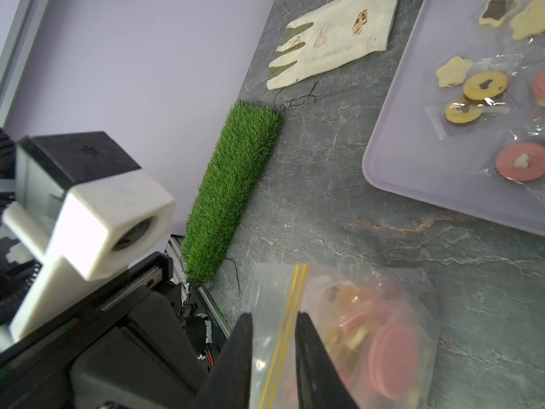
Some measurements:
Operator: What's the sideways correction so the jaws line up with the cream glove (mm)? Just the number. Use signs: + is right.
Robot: +110
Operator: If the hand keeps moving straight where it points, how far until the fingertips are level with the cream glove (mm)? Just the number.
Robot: 393
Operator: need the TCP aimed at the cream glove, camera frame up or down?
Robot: up
